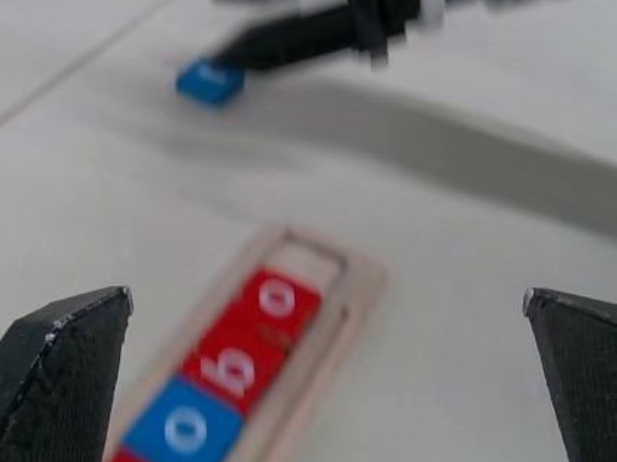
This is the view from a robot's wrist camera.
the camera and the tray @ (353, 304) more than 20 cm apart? Yes.
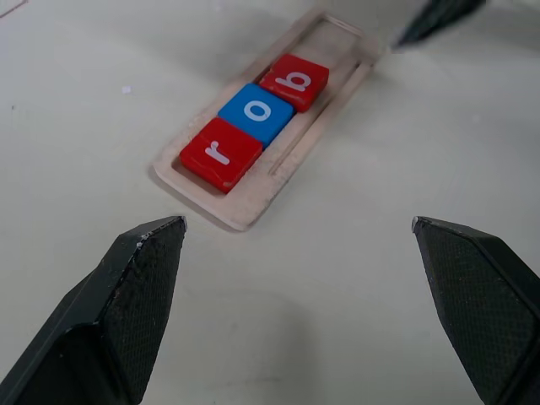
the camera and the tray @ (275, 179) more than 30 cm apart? No.
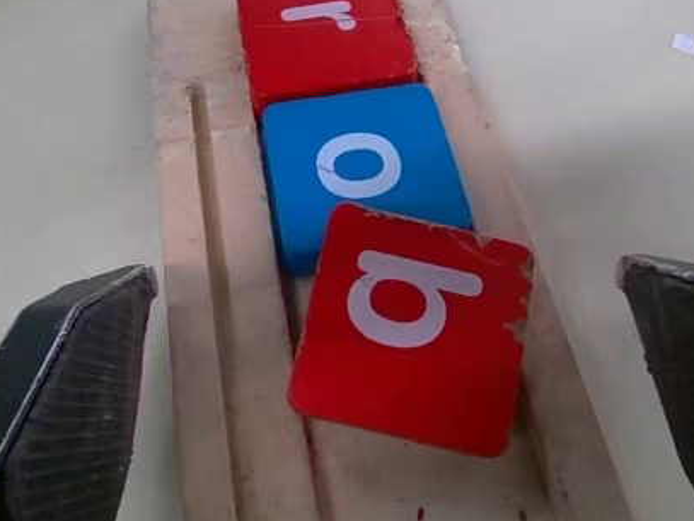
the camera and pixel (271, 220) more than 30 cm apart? No.
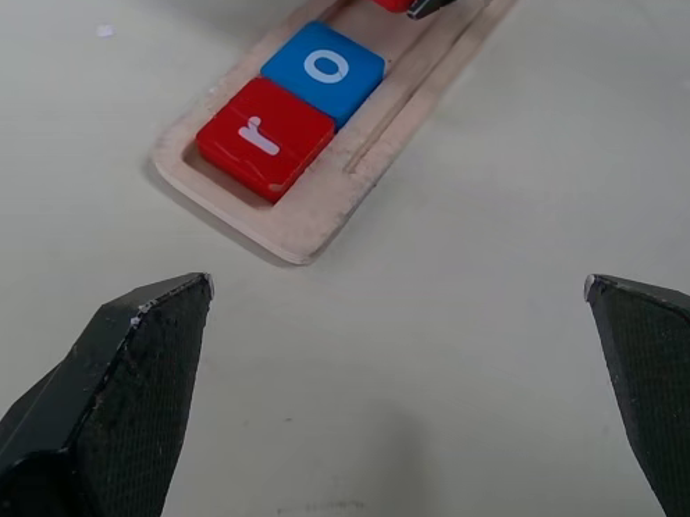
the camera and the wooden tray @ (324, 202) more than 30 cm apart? No.
